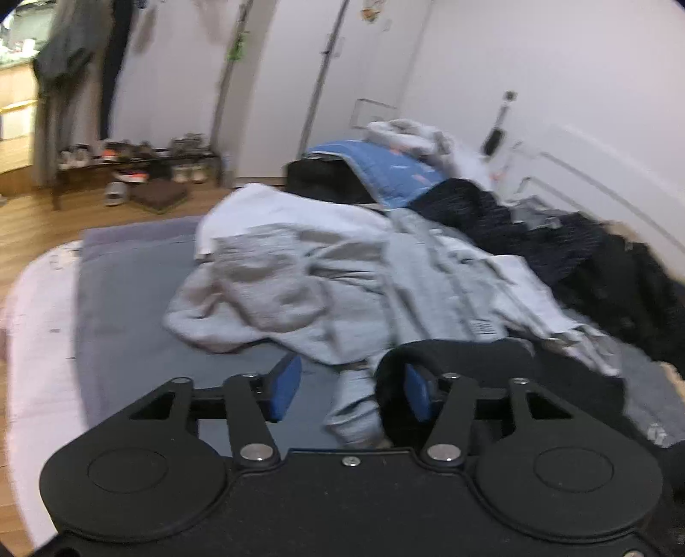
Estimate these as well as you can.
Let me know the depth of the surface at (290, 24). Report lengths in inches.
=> I'd say 49.2 inches.
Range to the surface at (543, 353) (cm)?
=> Its depth is about 39.5 centimeters.
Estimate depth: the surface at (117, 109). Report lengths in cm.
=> About 126.0 centimeters from the camera.
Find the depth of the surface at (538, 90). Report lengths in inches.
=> The depth is 54.4 inches.
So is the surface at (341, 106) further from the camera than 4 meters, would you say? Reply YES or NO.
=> NO
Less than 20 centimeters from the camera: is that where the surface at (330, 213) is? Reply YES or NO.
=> NO
